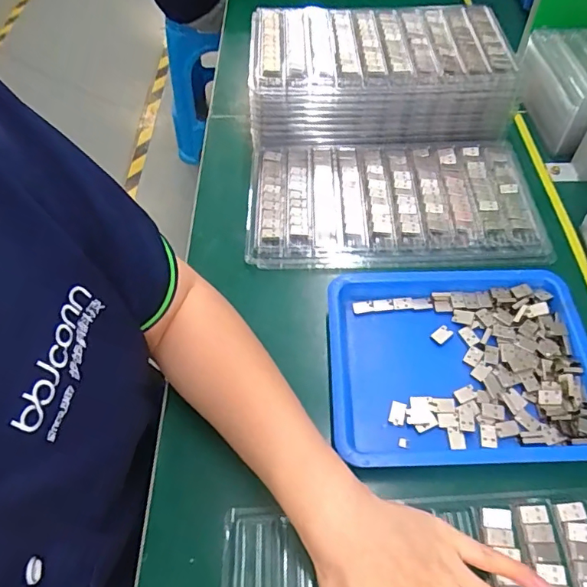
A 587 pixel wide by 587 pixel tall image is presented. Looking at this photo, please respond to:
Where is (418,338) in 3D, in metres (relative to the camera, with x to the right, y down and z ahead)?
(0.113, 0.040, 0.429)

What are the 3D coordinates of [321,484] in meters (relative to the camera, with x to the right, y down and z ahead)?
(0.018, 0.115, 0.295)

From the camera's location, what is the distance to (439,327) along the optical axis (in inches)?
16.94

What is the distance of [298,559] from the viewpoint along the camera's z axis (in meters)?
0.34

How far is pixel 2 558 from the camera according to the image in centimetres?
21.0

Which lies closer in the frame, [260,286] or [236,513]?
[236,513]

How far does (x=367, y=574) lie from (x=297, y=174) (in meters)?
0.39

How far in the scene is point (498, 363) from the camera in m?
0.40

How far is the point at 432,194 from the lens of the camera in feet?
1.67

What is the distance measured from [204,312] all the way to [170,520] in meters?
0.15

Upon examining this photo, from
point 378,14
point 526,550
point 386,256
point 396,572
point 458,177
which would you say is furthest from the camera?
point 378,14

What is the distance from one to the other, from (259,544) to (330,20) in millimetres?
567

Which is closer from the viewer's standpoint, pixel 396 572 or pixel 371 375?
pixel 396 572

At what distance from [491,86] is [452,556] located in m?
0.46

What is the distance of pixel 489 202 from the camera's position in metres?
0.50

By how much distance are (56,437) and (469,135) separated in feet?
1.67

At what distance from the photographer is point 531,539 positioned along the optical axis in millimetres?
330

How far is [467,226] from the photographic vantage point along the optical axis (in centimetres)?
48.4

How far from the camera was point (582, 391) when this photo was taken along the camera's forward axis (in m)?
0.38

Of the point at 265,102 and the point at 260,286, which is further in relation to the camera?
the point at 265,102

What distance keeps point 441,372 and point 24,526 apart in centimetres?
30.8

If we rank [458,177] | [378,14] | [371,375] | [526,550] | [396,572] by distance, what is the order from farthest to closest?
[378,14]
[458,177]
[371,375]
[526,550]
[396,572]

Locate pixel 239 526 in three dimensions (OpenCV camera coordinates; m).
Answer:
(-0.037, 0.165, 0.348)
